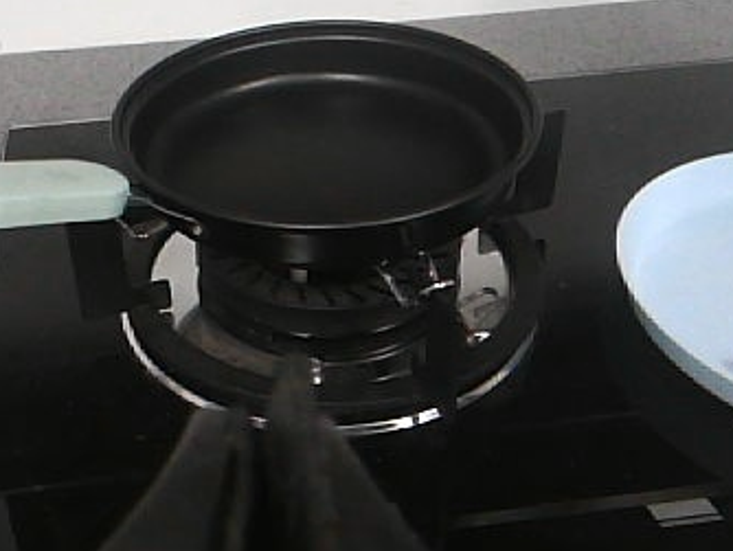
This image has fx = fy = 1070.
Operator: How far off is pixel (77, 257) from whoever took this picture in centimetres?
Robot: Around 40 cm.
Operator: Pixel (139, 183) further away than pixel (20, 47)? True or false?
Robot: False.
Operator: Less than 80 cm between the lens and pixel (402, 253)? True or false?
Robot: True.
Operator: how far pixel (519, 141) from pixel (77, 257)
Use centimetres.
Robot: Around 17 cm.
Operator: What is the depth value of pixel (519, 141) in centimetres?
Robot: Around 41 cm.
